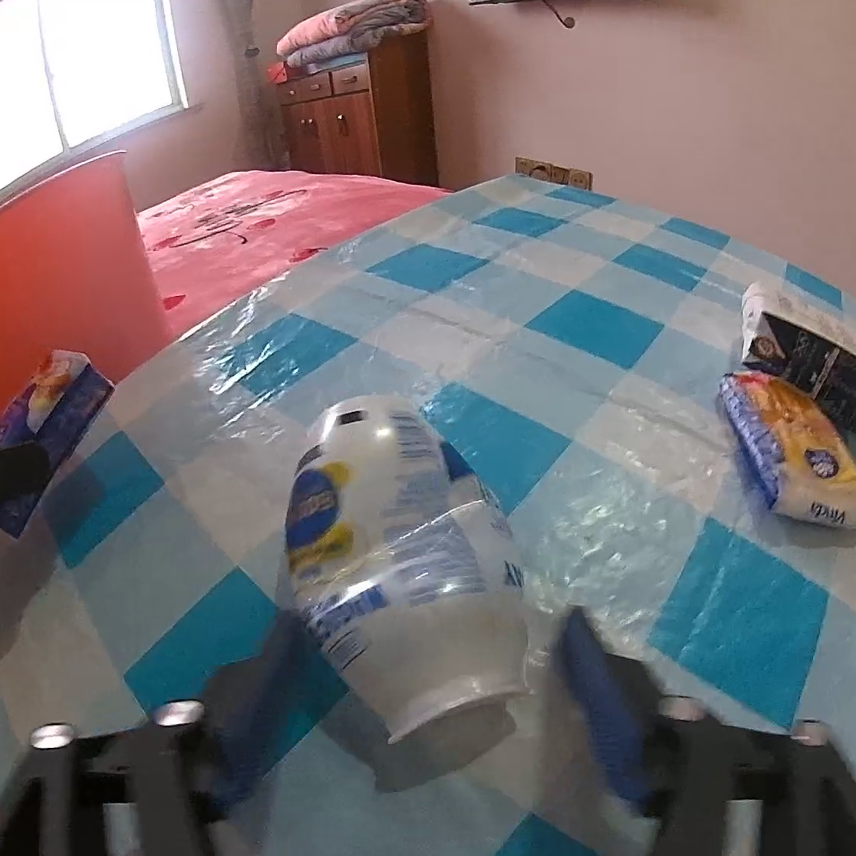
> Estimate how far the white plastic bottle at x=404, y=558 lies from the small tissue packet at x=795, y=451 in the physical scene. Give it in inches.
Approx. 5.9 in.
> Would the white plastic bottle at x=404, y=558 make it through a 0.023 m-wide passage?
No.
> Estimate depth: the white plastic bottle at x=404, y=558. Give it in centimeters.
Approx. 10.2 cm.
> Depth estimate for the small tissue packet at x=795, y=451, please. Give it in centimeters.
Approx. 14.0 cm.
